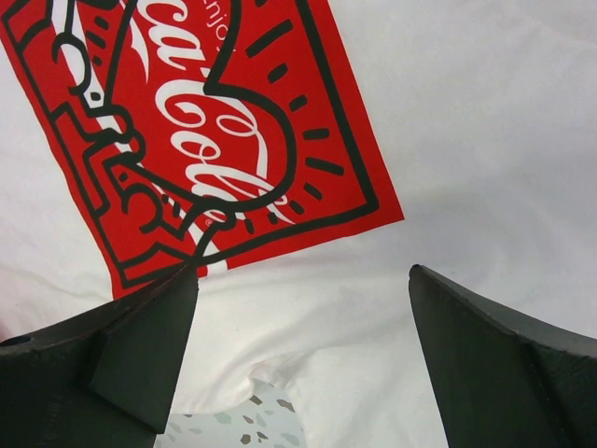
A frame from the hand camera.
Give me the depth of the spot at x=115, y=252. 31.6 cm
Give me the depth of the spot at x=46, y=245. 34.7 cm
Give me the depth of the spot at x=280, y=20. 21.6 cm
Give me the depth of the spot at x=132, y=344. 9.4 cm
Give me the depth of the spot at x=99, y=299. 34.1 cm
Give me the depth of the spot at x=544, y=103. 18.1 cm
